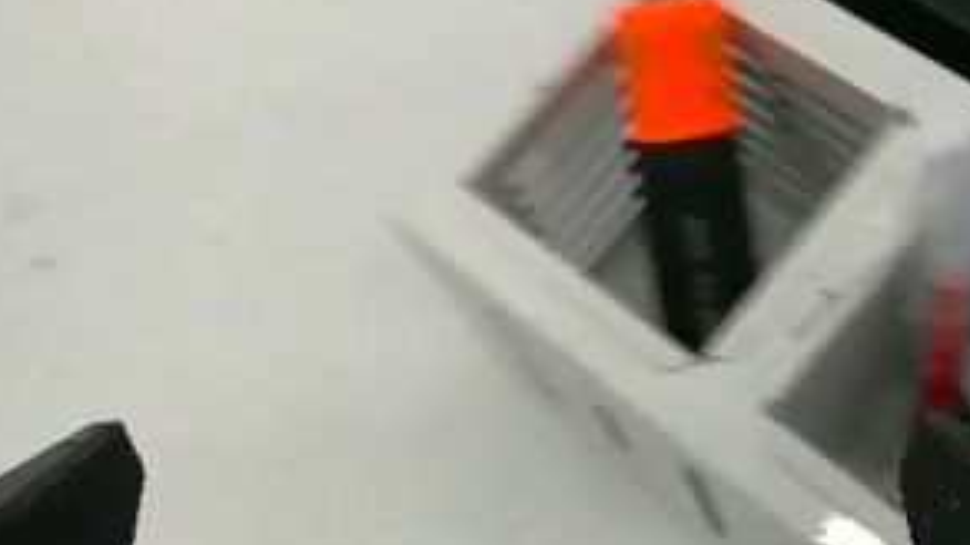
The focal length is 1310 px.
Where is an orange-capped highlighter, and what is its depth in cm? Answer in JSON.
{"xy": [682, 111], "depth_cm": 31.2}
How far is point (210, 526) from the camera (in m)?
0.431
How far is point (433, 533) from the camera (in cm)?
41.5
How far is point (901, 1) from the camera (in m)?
0.309
